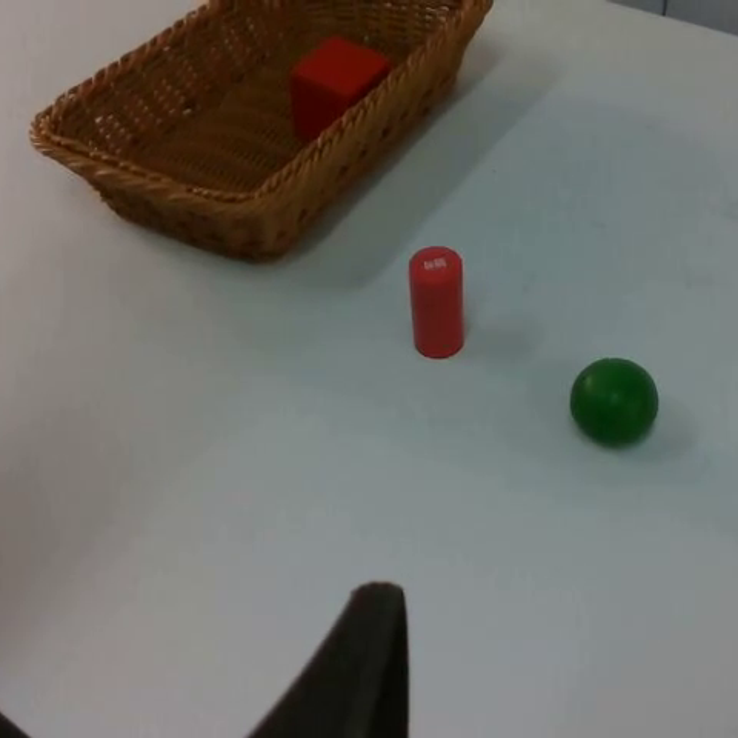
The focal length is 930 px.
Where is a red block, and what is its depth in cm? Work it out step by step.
Pixel: (337, 73)
Edges: (292, 112), (367, 48)
Apparent span = √((367 − 292)² + (112 − 48)²) = 99 px
Actual span ≈ 6.4 cm
Distance from the camera = focal length × actual span ÷ apparent span = 930 × 6.4 ÷ 99 = 60.1 cm
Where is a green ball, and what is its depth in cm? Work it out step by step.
Pixel: (614, 392)
Edges: (571, 402), (658, 402)
Apparent span = 658 − 571 = 87 px
Actual span ≈ 4.3 cm
Distance from the camera = focal length × actual span ÷ apparent span = 930 × 4.3 ÷ 87 = 46.0 cm
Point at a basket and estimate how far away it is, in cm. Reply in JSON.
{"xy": [177, 131], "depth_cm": 66.6}
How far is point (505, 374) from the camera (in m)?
0.52
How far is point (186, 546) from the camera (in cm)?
45.7
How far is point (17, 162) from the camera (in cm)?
66.8
